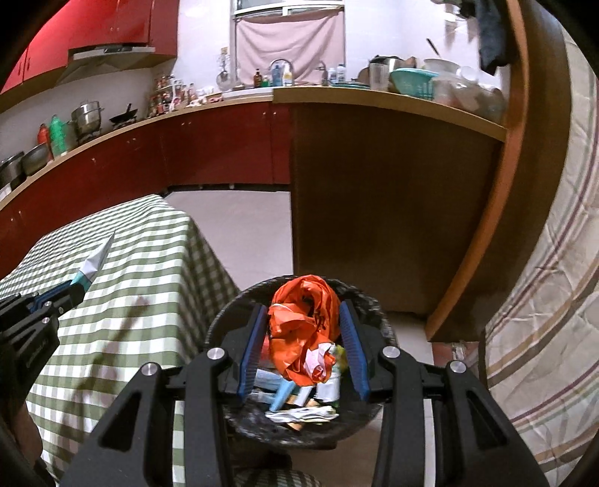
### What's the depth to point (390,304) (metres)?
0.796m

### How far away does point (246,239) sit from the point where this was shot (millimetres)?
1328mm

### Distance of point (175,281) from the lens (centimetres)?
22.4cm

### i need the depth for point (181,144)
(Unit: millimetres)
1588mm

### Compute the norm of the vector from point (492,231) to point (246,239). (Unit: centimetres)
120.8cm

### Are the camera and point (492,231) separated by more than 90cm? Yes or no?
no

